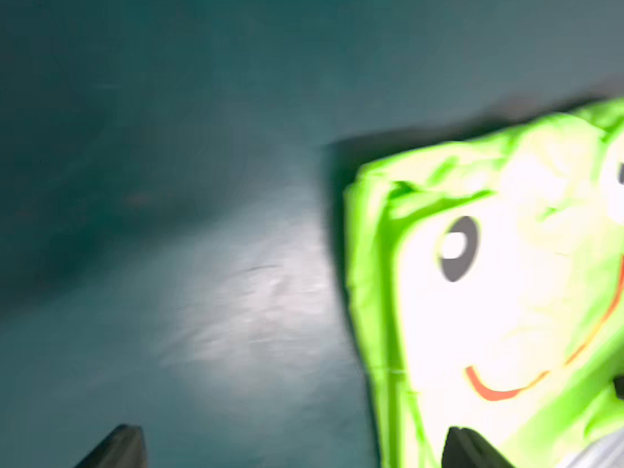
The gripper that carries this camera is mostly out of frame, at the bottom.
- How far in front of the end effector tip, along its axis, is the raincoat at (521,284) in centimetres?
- 9.7 centimetres
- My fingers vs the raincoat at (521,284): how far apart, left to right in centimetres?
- 11.3 centimetres right
